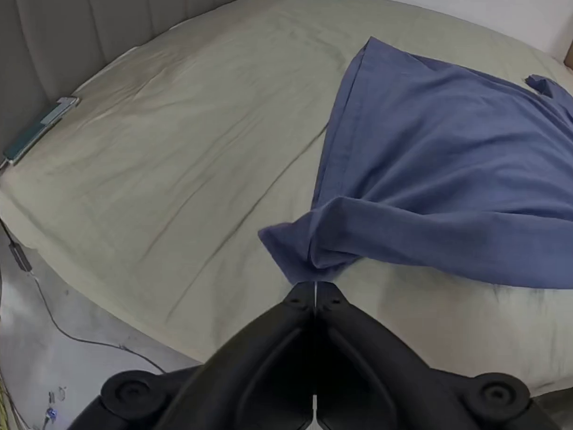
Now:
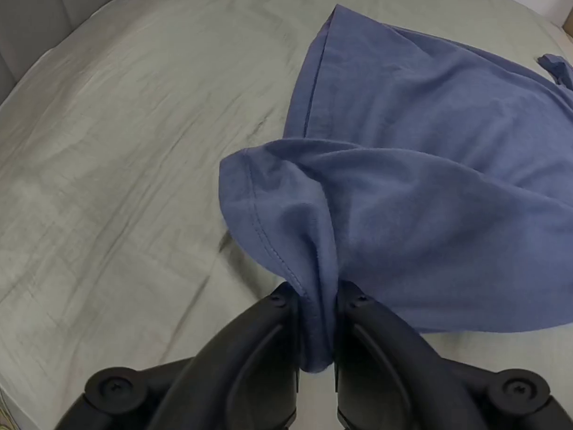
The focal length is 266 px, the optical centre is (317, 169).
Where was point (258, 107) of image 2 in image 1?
[323, 88]
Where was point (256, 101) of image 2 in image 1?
[321, 85]
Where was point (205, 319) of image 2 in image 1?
[295, 177]
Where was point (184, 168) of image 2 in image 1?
[279, 111]
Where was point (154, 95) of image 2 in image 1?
[250, 77]
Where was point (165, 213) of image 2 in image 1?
[268, 130]
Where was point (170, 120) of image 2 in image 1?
[265, 90]
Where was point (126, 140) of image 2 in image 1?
[234, 97]
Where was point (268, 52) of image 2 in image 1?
[325, 62]
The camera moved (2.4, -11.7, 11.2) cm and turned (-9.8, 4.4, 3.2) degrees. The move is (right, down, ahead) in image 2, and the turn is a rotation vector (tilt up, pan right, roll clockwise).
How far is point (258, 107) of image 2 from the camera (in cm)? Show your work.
Match in image 1: (323, 88)
Lens distortion: small
With the camera's turn undone = (323, 88) rotated by (9.8, -4.4, -3.2) degrees = (296, 35)
Disparity in y = 35 − 107 = -72 px
Pixels from centre = 35 − 169 = -134 px
Depth = (focal length × move down − pixels from centre × move ahead) ÷ disparity = (266 × (-11.7) − (-134) × 11.2) ÷ (-72) = (-3112.2 − (-1500.8)) ÷ (-72) = -1611.4 ÷ (-72) = 22.4 cm
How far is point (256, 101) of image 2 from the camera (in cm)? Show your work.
Match in image 1: (321, 85)
Lens distortion: small
With the camera's turn undone = (321, 85) rotated by (9.8, -4.4, -3.2) degrees = (294, 32)
Disparity in y = 32 − 101 = -69 px
Pixels from centre = 32 − 169 = -137 px
Depth = (focal length × move down − pixels from centre × move ahead) ÷ disparity = (266 × (-11.7) − (-137) × 11.2) ÷ (-69) = (-3112.2 − (-1534.4)) ÷ (-69) = -1577.8 ÷ (-69) = 22.9 cm
